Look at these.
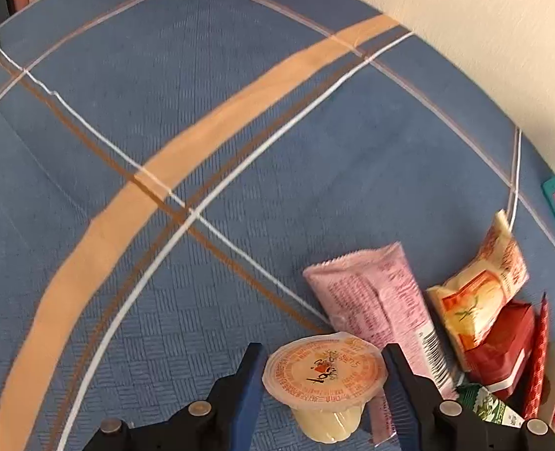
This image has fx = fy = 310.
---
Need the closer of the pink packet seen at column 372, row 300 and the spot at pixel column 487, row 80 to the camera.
pink packet seen at column 372, row 300
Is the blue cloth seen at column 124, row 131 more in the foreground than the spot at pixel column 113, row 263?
Nope.
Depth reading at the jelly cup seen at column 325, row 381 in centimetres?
10
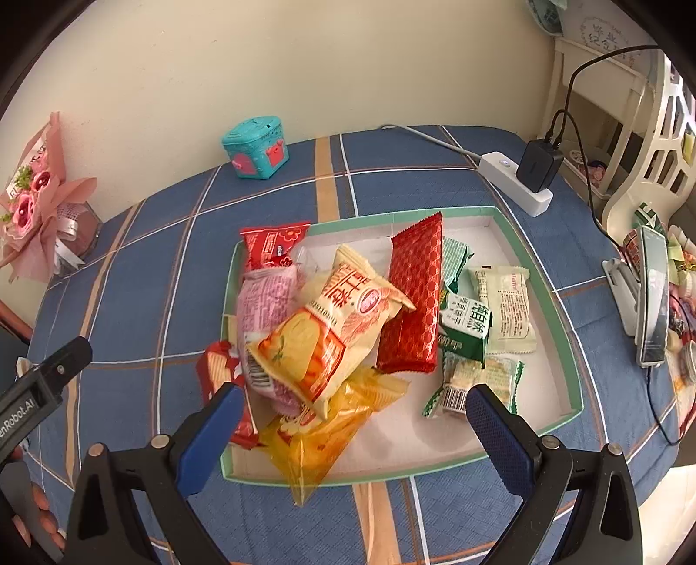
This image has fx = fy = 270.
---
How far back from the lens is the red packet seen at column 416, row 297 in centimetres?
18
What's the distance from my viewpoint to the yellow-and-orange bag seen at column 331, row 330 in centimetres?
15
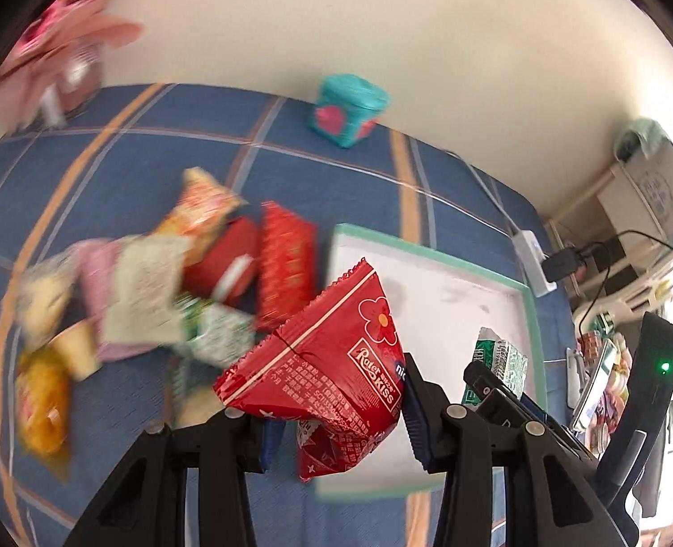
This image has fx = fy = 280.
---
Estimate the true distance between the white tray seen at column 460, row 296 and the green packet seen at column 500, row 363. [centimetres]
15
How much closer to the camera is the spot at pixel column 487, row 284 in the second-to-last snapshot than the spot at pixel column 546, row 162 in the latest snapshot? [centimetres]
22
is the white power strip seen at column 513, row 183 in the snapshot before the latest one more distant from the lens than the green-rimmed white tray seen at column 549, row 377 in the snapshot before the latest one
Yep.
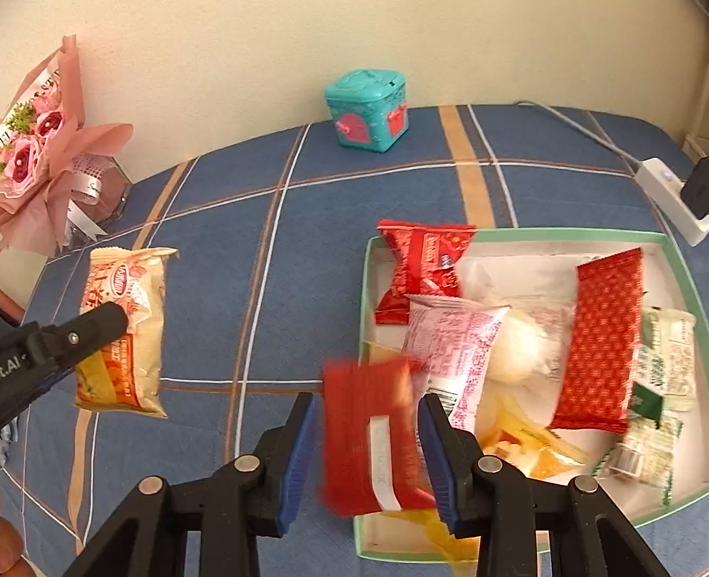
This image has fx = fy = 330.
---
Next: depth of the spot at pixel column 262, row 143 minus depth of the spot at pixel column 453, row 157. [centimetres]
12
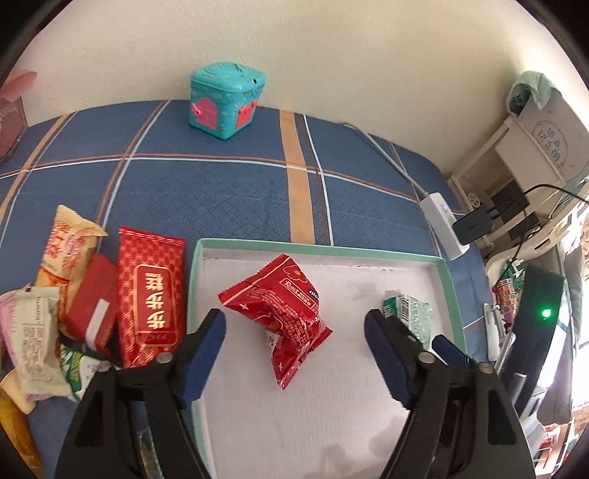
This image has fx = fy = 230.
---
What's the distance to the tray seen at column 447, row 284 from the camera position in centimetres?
25
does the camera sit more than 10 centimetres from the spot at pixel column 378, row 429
Yep.
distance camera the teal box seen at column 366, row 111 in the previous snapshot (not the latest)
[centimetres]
33
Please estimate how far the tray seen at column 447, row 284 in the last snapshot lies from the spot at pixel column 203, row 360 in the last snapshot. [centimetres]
29
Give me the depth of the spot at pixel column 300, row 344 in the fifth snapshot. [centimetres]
14
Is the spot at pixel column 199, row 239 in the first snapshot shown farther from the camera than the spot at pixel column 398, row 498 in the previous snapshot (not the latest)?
Yep.
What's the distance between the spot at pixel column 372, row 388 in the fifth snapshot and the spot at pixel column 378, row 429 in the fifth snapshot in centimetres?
5
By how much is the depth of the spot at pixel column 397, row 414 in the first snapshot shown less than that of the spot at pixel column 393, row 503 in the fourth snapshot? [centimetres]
4
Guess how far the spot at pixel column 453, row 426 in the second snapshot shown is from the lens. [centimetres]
19
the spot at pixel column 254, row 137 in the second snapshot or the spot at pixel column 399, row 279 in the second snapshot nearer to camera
spot at pixel column 399, row 279 in the second snapshot
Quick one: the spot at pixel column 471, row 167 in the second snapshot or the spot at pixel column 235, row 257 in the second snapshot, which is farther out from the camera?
spot at pixel column 471, row 167 in the second snapshot
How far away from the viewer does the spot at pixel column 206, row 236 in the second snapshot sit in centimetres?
32
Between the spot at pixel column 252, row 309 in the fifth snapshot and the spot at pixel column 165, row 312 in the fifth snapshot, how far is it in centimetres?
7
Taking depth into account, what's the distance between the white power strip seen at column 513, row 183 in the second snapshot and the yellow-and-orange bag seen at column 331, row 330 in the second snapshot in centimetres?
33
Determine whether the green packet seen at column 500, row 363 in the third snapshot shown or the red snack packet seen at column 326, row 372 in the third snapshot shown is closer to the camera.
red snack packet
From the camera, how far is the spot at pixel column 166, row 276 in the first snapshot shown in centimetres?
15
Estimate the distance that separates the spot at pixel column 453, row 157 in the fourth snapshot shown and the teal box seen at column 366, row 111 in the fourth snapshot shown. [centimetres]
11
